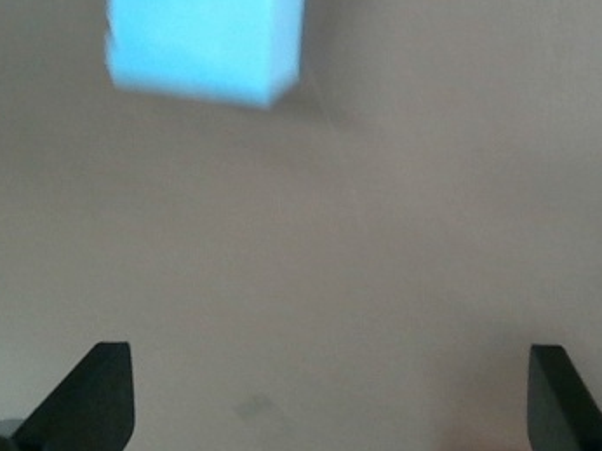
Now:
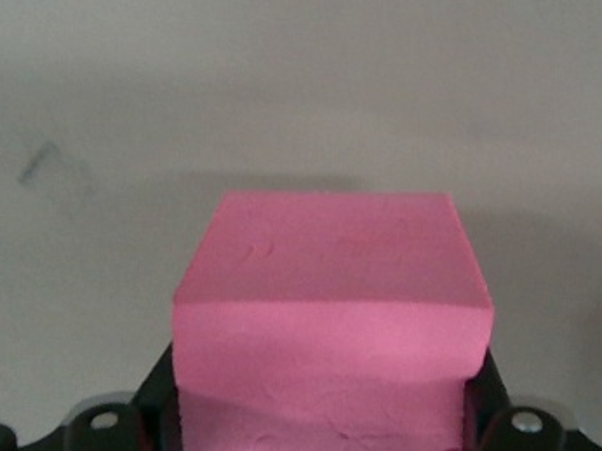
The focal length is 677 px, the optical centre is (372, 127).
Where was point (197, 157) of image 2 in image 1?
[365, 436]
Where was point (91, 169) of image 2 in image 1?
[291, 423]
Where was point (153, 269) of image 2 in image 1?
out of view
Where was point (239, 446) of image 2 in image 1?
out of view
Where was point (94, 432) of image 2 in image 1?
on the gripper
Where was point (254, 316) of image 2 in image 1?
out of view
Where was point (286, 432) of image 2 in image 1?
out of view
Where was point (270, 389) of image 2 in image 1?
out of view
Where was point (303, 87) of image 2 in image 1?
[452, 416]
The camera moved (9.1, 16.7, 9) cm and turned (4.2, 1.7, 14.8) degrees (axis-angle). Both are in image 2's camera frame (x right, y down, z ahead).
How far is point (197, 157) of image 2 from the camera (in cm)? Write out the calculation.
Match in image 1: (365, 436)
Lens distortion: small
With the camera's turn undone = (365, 436) rotated by (-4.2, -1.7, -14.8) degrees = (433, 491)
Disparity in y = 491 - 157 = 334 px
Pixels from centre = 491 - 127 = 364 px
Depth = (focal length * move down - pixels from centre * move ahead) / disparity = (677 * 16.7 - 364 * 9) / 334 = (11305.9 - 3276) / 334 = 8029.9 / 334 = 24.0 cm
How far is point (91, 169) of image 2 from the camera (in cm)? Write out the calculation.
Match in image 1: (291, 423)
Lens distortion: small
With the camera's turn undone = (291, 423) rotated by (-4.2, -1.7, -14.8) degrees = (355, 499)
Disparity in y = 499 - 169 = 330 px
Pixels from centre = 499 - 127 = 372 px
Depth = (focal length * move down - pixels from centre * move ahead) / disparity = (677 * 16.7 - 372 * 9) / 330 = (11305.9 - 3348) / 330 = 7957.9 / 330 = 24.1 cm
